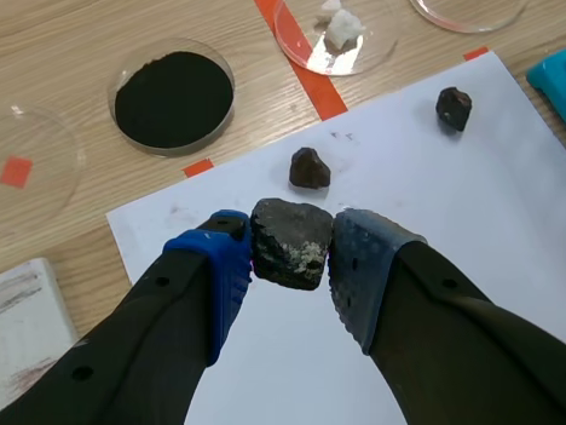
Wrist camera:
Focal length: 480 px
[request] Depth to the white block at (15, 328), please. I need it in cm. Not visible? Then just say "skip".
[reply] 26.4
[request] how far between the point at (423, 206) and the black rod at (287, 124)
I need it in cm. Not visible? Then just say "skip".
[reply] skip
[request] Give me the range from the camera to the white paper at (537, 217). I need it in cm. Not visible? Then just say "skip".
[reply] 31.3
